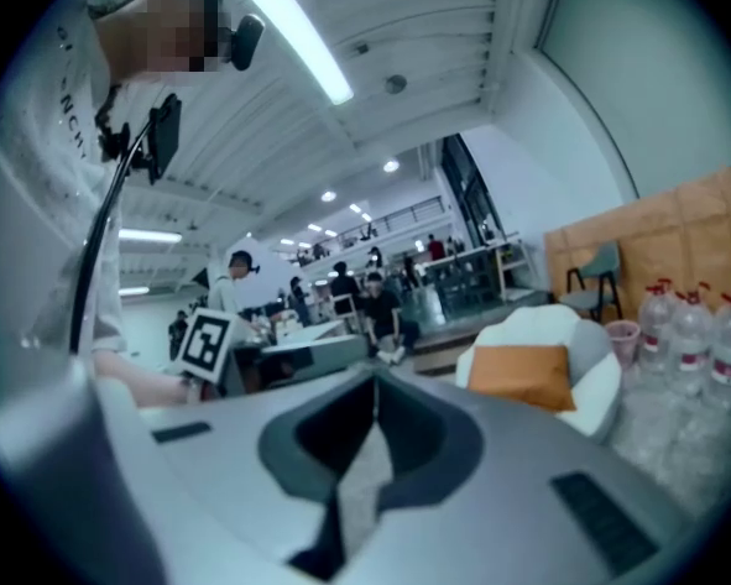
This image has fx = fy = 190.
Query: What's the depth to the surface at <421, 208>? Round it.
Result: about 242 in
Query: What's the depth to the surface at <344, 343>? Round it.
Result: about 7 in
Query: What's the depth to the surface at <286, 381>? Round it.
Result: about 6 in
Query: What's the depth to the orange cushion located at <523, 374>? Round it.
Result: about 26 in
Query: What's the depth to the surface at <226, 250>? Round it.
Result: about 136 in
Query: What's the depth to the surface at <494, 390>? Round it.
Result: about 27 in
